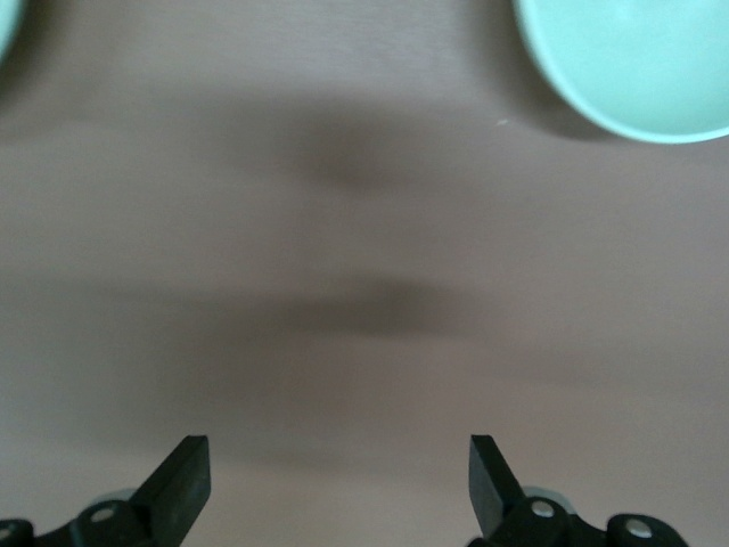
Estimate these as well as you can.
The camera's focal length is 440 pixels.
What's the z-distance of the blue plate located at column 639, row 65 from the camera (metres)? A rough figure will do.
0.19

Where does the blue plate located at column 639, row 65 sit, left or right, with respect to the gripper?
right

